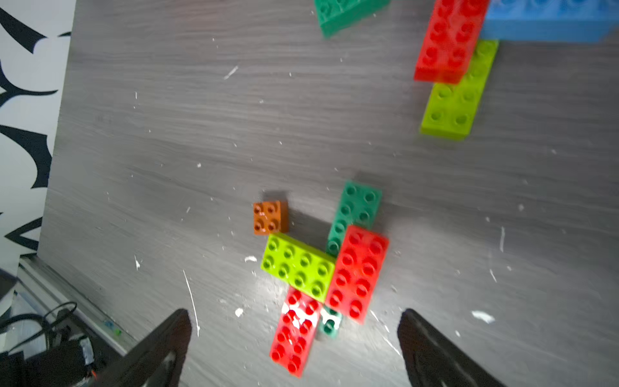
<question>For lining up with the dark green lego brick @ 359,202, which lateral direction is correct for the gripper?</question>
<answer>right</answer>
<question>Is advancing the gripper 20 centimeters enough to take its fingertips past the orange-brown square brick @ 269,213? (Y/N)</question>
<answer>Y</answer>
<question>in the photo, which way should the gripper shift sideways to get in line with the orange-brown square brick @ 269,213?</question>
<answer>left</answer>
